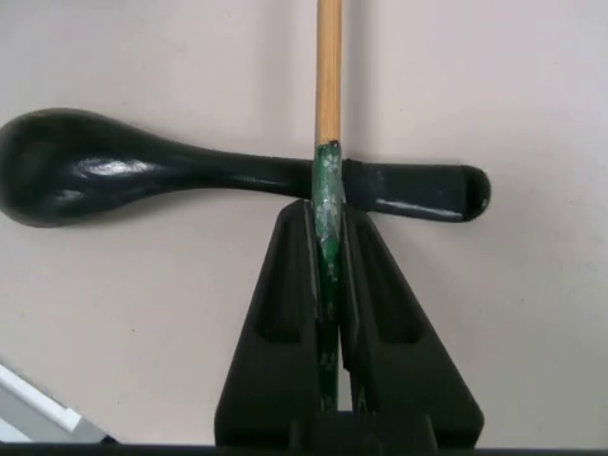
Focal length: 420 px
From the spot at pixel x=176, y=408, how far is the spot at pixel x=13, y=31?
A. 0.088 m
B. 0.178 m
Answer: B. 0.178 m
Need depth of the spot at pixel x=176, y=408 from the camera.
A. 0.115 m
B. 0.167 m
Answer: B. 0.167 m
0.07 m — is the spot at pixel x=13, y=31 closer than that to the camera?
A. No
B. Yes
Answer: A. No
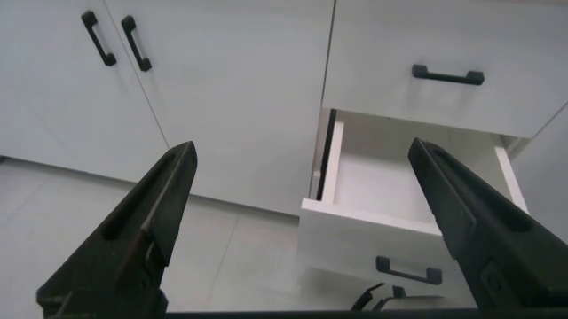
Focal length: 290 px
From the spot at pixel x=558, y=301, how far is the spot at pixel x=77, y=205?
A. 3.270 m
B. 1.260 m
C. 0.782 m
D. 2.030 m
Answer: B. 1.260 m
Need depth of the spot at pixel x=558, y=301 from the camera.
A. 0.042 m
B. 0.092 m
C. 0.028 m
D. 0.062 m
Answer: D. 0.062 m
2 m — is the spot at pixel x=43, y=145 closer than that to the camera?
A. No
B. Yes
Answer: B. Yes
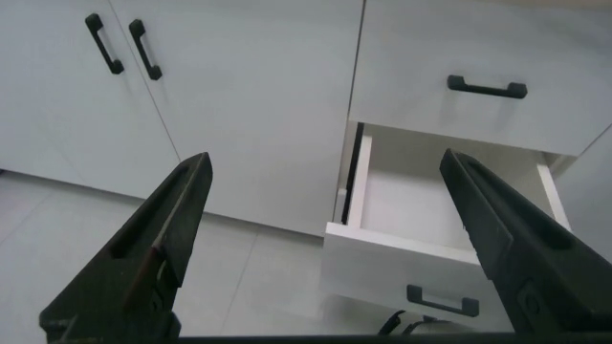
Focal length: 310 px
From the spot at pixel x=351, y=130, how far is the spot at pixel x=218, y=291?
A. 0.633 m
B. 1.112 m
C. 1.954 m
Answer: A. 0.633 m
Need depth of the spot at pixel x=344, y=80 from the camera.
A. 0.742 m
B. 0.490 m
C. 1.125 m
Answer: B. 0.490 m
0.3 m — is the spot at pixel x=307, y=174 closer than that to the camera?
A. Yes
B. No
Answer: B. No
